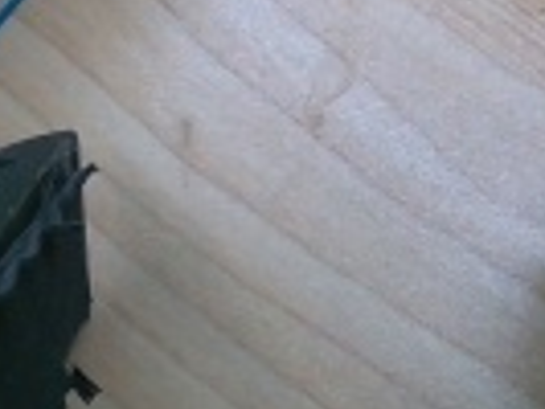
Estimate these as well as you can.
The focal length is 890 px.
(1) Report the depth value at the surface at (137, 182).
Solution: 114 millimeters.
(2) Let me know the depth of the surface at (6, 10).
Solution: 123 millimeters.
(3) Compute the depth of the surface at (260, 243) in camera coordinates.
Solution: 112 millimeters.
